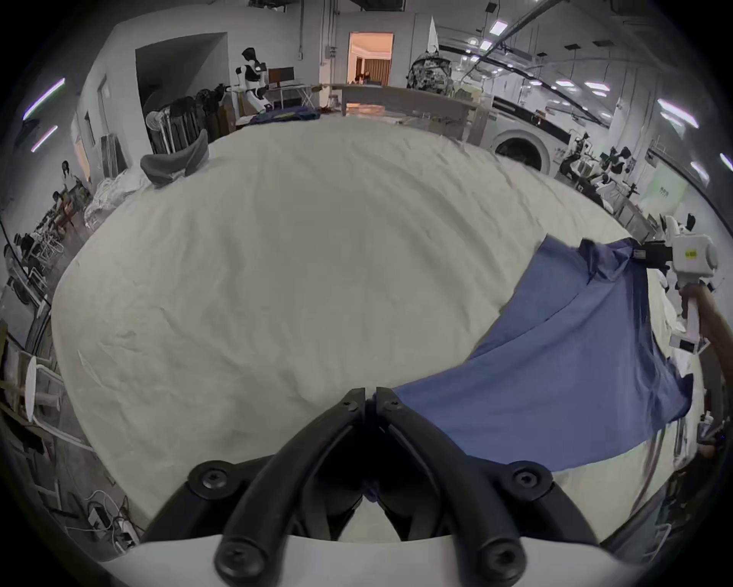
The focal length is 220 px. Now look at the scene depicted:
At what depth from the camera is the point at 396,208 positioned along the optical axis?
0.901ft

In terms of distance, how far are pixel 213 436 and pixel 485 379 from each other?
21.8 centimetres

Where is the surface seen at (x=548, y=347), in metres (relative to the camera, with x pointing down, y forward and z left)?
(0.056, 0.173, -0.191)

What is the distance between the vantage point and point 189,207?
254 millimetres

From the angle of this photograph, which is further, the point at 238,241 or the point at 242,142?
the point at 242,142

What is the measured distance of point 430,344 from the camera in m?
0.175

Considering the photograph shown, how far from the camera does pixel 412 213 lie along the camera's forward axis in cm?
27.2

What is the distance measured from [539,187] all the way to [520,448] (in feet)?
2.264

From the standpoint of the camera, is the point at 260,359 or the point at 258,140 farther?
the point at 258,140

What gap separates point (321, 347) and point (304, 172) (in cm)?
29.9

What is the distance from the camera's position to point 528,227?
11.85 inches

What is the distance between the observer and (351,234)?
0.776 ft

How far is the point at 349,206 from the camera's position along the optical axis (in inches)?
10.53

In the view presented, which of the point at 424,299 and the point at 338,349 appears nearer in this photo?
the point at 338,349

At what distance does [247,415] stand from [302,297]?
0.109 meters

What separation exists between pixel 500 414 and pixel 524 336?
8.8 cm

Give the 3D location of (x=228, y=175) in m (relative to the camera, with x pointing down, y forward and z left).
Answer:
(-0.220, 0.312, 0.256)

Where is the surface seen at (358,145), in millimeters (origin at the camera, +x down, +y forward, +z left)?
(-348, 432, 19)

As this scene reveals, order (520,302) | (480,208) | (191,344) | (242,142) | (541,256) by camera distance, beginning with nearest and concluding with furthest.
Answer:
(191,344) → (520,302) → (541,256) → (480,208) → (242,142)

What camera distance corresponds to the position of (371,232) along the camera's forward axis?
24.2 cm

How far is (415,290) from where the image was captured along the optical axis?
0.202 metres

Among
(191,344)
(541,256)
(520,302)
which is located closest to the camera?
(191,344)

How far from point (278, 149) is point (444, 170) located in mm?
366
